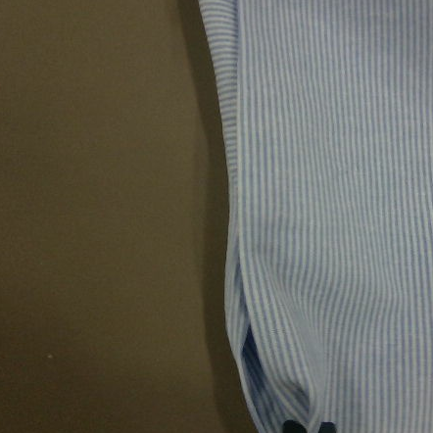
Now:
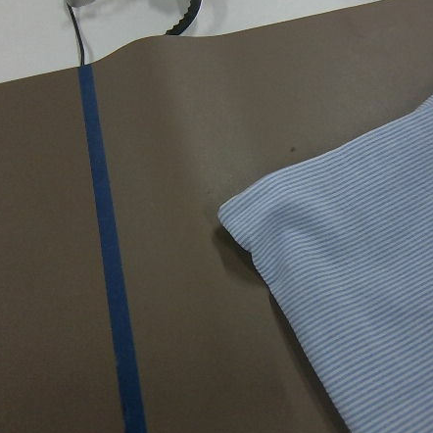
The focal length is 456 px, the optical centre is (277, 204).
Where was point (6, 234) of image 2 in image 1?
out of view
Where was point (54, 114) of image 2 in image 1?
out of view
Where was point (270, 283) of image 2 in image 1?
out of view
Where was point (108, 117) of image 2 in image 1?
out of view
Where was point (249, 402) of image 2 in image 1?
out of view
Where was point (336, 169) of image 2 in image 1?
out of view
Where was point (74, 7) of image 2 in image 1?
out of view
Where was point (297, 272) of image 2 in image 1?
out of view
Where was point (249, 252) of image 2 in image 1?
out of view
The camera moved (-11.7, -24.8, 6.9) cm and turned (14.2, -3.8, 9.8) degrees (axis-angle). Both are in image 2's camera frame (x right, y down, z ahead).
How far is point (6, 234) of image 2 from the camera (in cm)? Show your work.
Same point in image 1: out of view, so can't triangulate
Depth by eye ≈ 26.2 cm
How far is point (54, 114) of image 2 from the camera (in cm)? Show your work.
Same point in image 1: out of view, so can't triangulate
Depth by eye ≈ 30.5 cm
